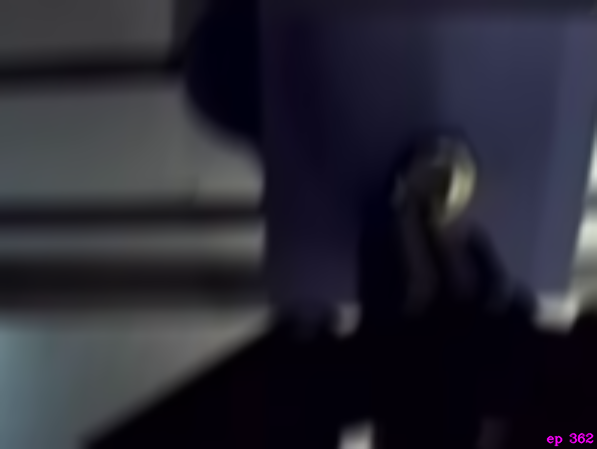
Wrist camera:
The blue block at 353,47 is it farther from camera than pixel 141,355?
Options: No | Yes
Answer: No
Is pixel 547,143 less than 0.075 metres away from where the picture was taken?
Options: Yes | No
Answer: No
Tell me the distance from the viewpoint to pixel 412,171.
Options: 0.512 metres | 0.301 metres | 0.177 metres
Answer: 0.177 metres
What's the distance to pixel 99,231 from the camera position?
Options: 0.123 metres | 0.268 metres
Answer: 0.268 metres
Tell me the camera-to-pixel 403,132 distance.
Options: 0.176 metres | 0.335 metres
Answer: 0.176 metres
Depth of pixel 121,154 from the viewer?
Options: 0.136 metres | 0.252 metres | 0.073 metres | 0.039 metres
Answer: 0.252 metres
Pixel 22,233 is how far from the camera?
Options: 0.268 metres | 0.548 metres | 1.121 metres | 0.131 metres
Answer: 0.268 metres
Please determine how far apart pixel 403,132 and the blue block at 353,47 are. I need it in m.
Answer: 0.022 metres.
